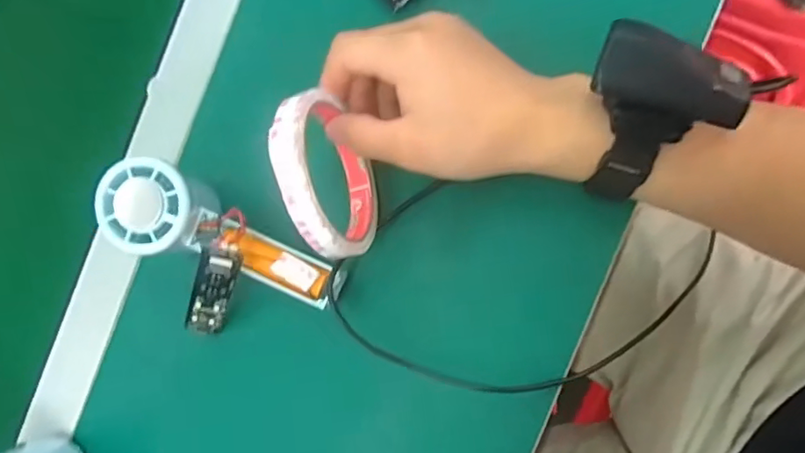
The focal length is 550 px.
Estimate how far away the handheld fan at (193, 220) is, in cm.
33.3
